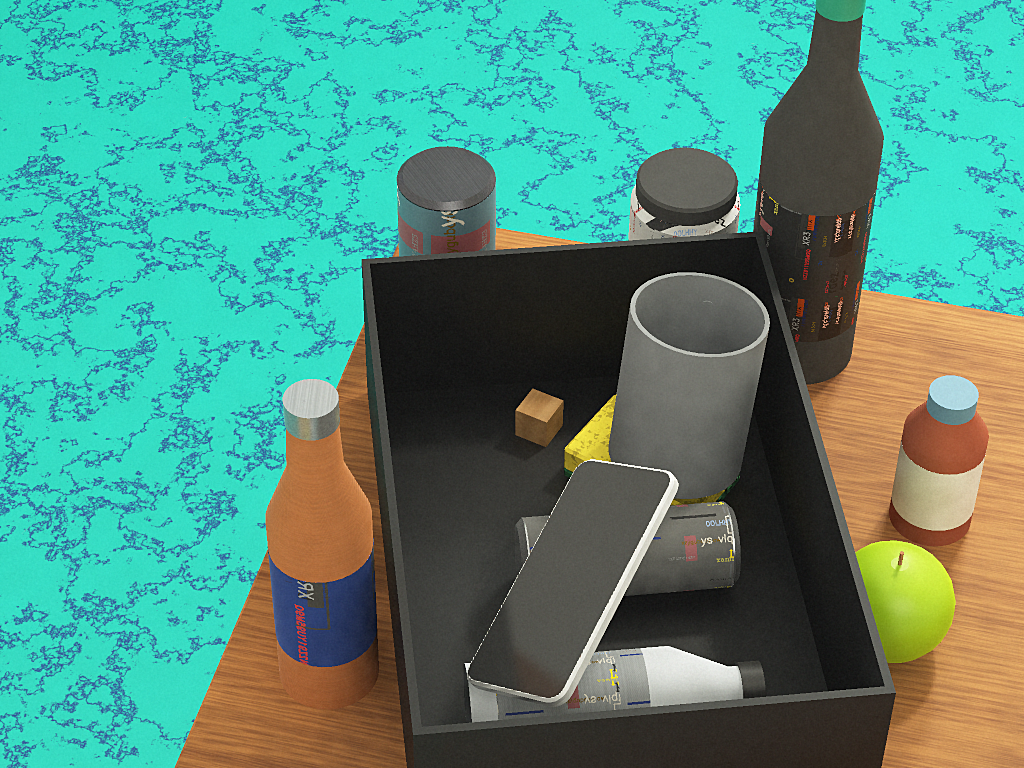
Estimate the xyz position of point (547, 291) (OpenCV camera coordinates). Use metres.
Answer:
(0.023, -0.060, 1.565)

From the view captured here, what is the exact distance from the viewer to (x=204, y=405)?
281.4cm

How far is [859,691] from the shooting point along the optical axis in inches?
50.71

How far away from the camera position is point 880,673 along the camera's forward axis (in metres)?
1.30

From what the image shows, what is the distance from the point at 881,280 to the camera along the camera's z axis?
9.784 ft

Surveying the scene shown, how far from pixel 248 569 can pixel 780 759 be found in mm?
1386

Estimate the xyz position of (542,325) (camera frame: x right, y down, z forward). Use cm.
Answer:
(2.0, -3.9, 158.6)

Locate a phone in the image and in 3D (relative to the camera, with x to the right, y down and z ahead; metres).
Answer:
(572, 582), at (0.034, 0.113, 1.363)

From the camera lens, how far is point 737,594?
1489 mm

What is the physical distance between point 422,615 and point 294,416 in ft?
0.79

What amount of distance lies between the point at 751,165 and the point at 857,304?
1555 mm

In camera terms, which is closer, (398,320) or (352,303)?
(398,320)

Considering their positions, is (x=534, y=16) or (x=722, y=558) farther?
(x=534, y=16)

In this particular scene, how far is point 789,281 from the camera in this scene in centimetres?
156.6

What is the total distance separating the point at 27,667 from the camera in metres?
2.53

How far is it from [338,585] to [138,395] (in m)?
1.52

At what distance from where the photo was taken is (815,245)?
153.9cm

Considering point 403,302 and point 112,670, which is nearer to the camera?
point 403,302
